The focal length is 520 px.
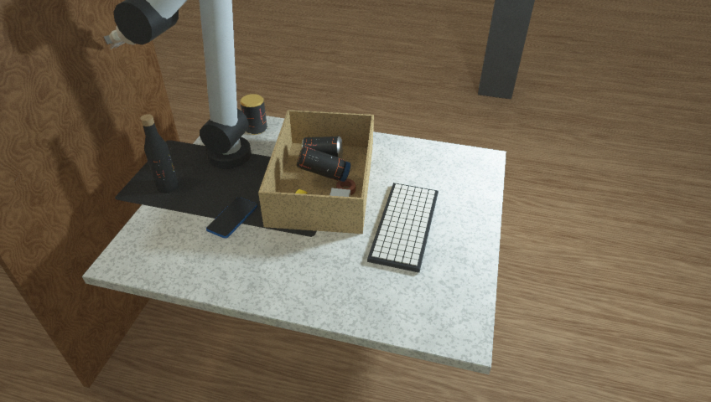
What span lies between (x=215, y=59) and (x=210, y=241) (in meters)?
0.463

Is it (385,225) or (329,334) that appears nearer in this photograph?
(329,334)

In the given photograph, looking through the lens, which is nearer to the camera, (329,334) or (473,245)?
(329,334)

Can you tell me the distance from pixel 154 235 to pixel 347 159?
587 mm

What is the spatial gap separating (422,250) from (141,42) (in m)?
0.833

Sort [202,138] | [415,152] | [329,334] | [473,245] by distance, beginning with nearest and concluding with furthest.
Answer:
[329,334], [473,245], [202,138], [415,152]

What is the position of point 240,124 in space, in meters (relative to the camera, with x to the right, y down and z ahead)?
(-0.335, -0.223, 1.507)

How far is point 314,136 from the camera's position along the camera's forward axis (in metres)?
1.608

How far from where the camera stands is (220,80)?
1364 mm

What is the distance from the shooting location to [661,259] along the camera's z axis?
2100 mm

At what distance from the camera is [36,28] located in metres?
1.239

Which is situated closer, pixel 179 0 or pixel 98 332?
pixel 179 0

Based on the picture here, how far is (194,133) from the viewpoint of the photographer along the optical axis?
2.739 m

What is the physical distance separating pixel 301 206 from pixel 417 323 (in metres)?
0.404

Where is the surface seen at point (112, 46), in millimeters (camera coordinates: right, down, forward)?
(-663, -422, 1418)

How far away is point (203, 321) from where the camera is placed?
73.47 inches

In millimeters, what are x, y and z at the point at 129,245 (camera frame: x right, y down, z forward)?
(-569, 113, 1308)

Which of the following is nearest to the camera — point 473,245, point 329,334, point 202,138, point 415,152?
point 329,334

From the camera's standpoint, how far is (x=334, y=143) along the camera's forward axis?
1.481 metres

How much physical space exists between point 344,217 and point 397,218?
0.148 m

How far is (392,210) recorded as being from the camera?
1.385 meters

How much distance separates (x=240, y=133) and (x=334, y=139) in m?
0.279

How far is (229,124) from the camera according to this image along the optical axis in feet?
4.820
